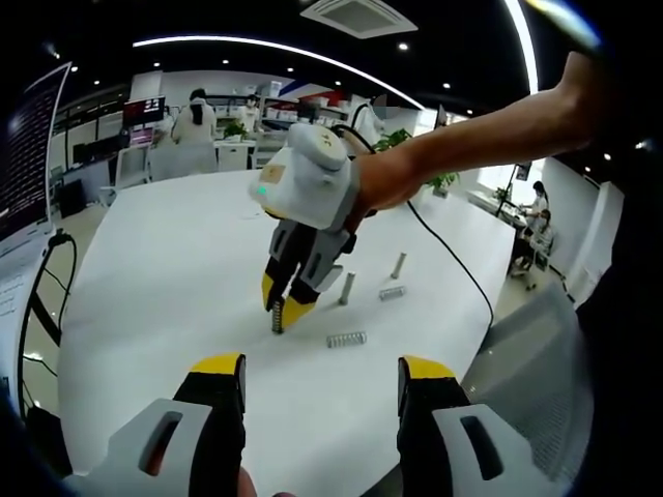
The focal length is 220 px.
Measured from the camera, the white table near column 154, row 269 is 31 centimeters away.
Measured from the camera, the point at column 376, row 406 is 20 centimeters away.
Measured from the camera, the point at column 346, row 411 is 19 centimeters away.
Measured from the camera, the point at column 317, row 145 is 12 centimeters away.
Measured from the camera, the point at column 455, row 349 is 28 centimeters away.
